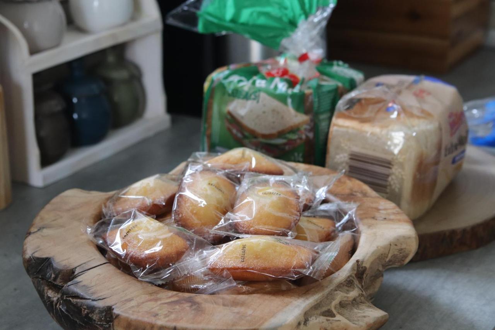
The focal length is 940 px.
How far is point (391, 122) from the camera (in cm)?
84.0
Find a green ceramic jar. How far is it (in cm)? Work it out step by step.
Location: (122, 88)
Opposite edges: (111, 48), (131, 121)
Span in the image = √((131 - 111)² + (121 - 48)²) = 76 px
Physical span ≈ 9.3 cm
Depth = focal length × physical span / span in the image = 940 × 9.3 / 76 = 115.0 cm
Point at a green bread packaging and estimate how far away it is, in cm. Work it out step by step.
Location: (268, 98)
Opposite edges: (202, 116), (361, 81)
Span in the image = √((361 - 202)² + (116 - 81)²) = 163 px
Physical span ≈ 16.0 cm
Depth = focal length × physical span / span in the image = 940 × 16.0 / 163 = 92.3 cm
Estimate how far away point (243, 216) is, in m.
0.70
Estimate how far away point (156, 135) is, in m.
1.18
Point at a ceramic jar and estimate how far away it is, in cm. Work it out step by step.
Location: (86, 106)
Opposite edges: (77, 59), (93, 142)
Span in the image = √((93 - 77)² + (142 - 59)²) = 85 px
Physical span ≈ 9.7 cm
Depth = focal length × physical span / span in the image = 940 × 9.7 / 85 = 107.3 cm
